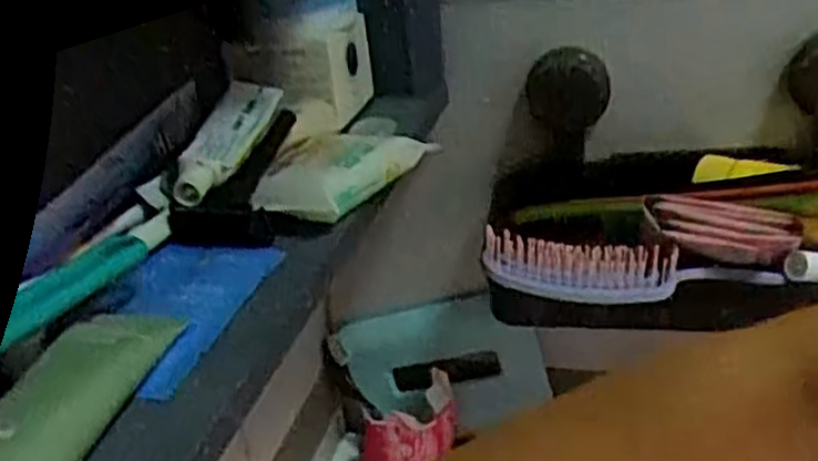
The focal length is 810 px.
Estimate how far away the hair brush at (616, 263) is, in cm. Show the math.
Edges: (481, 252), (784, 283)
True size parallel to the image plane ~ 17.7 cm
Apparent size = sqrt((784 - 481)**2 + (283 - 252)**2) = 305 px
Distance = focal length * true size / apparent size = 810 * 17.7 / 305 = 47.0 cm
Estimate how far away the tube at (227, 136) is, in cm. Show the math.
Edges: (264, 86), (181, 205)
True size parallel to the image plane ~ 7.2 cm
Apparent size = sqrt((264 - 181)**2 + (205 - 86)**2) = 145 px
Distance = focal length * true size / apparent size = 810 * 7.2 / 145 = 40.2 cm
